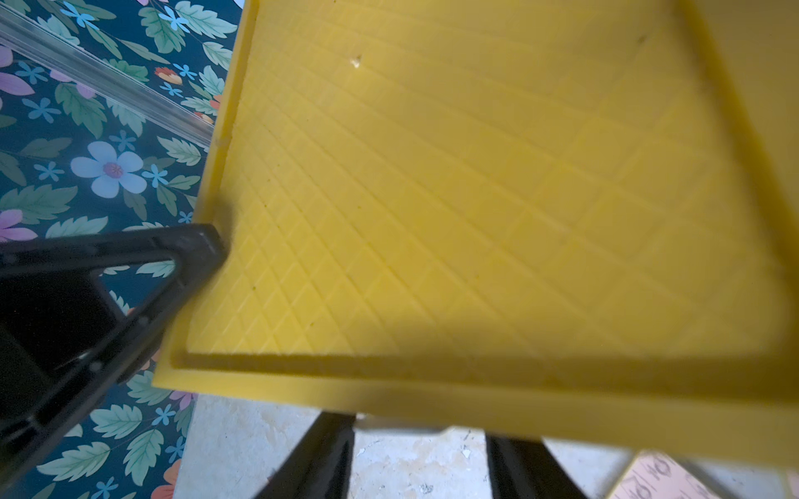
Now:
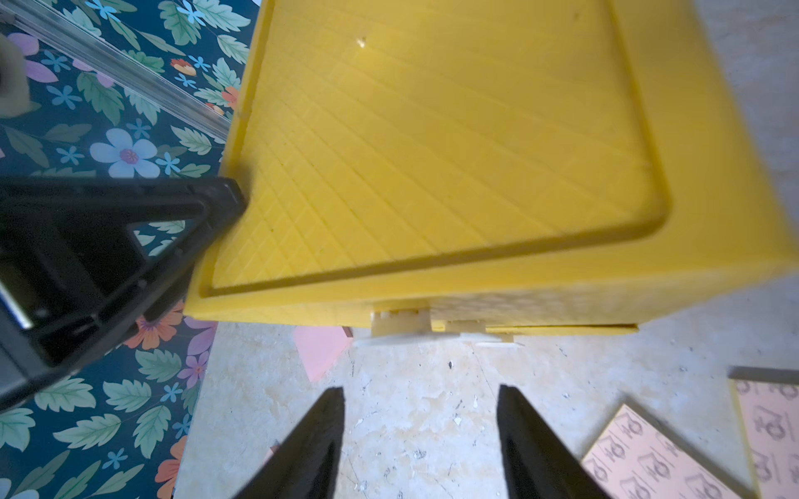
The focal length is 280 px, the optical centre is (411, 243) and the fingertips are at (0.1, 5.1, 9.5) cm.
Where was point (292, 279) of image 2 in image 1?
[277, 358]
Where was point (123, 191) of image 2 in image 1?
[72, 252]
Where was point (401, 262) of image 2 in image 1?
[414, 359]
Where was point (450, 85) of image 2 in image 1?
[468, 124]
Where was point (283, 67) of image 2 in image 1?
[267, 87]
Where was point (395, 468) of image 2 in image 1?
out of view
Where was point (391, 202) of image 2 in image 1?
[397, 273]
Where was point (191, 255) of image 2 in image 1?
[160, 319]
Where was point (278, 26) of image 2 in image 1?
[260, 39]
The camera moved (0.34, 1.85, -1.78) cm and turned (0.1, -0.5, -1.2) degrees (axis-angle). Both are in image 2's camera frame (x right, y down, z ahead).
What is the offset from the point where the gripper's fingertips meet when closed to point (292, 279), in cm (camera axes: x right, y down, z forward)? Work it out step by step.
In image 1: (277, 358)
Lens distortion: small
Without the rotation = (277, 358) rotated by (-0.1, 0.5, 1.2) degrees = (278, 355)
Parallax in y = 355 - 279 = 76 px
Pixels from centre = 355 - 243 = 112 px
Depth = (focal length * move down - pixels from centre * move ahead) / parallax = (280 * 1.85 - 112 * (-1.78)) / 76 = (518 - (-199.36)) / 76 = 717.36 / 76 = 9.4 cm
Right of the camera = (x - centre x) * depth / focal length = (292 - 411) * 9.4 / 280 = -4.0 cm
Down from the camera = (y - centre y) * depth / focal length = (279 - 243) * 9.4 / 280 = 1.2 cm
From the fingertips = (right, down, depth) - fingertips = (-4.0, 1.2, 9.4) - (0.1, 5.1, 9.5) = (-4.1, -3.9, -0.1) cm
Would closing now pinch that exact spot? no
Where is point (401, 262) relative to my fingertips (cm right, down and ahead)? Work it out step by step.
In image 1: (414, 359)
Lens distortion: small
Without the rotation = (414, 359) rotated by (-0.1, 0.5, 1.2) degrees = (414, 360)
Parallax in y = 360 - 262 = 98 px
Pixels from centre = 360 - 243 = 117 px
Depth = (focal length * move down - pixels from centre * move ahead) / parallax = (280 * 1.85 - 117 * (-1.78)) / 98 = (518 - (-208.26)) / 98 = 726.26 / 98 = 7.4 cm
Right of the camera = (x - centre x) * depth / focal length = (401 - 411) * 7.4 / 280 = -0.3 cm
Down from the camera = (y - centre y) * depth / focal length = (262 - 243) * 7.4 / 280 = 0.5 cm
From the fingertips = (right, down, depth) - fingertips = (-0.3, 0.5, 7.4) - (0.1, 5.1, 9.5) = (-0.4, -4.6, -2.1) cm
Would closing now pinch that exact spot? no
